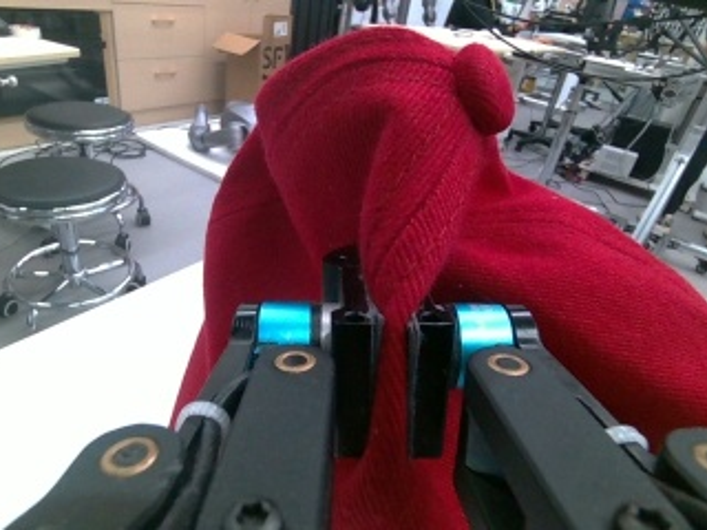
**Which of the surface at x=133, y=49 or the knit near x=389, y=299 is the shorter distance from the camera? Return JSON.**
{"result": "knit near x=389, y=299"}

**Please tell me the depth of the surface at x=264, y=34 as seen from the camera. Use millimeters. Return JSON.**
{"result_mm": 2678}

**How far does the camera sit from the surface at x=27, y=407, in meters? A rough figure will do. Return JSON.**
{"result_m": 0.34}

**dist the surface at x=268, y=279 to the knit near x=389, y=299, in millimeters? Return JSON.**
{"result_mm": 67}

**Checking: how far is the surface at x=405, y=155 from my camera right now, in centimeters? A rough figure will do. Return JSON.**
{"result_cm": 10}

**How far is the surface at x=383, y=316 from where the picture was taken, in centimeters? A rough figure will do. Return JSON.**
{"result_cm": 9}

